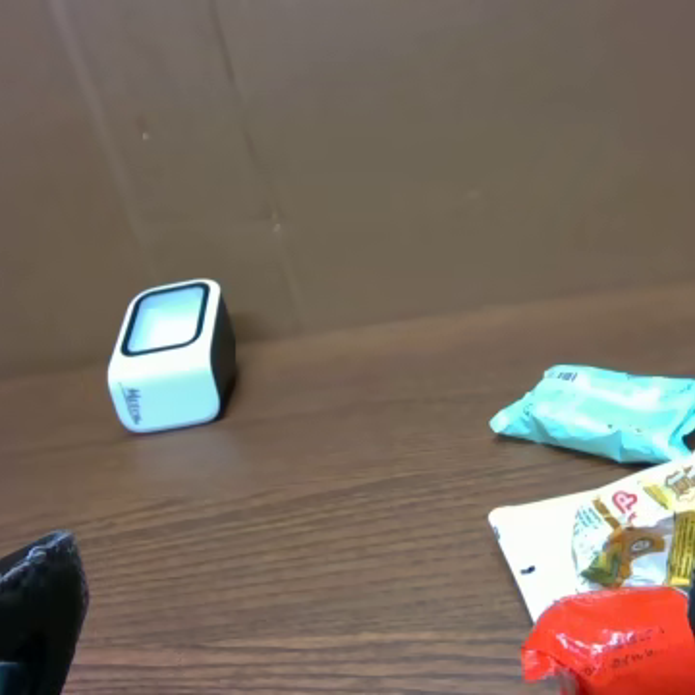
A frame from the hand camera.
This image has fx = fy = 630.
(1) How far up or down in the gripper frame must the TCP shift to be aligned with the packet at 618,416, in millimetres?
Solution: Down: 130 mm.
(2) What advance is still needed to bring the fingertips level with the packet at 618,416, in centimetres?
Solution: 26.3 cm.
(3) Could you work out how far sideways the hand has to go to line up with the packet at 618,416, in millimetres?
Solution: Right: 143 mm.
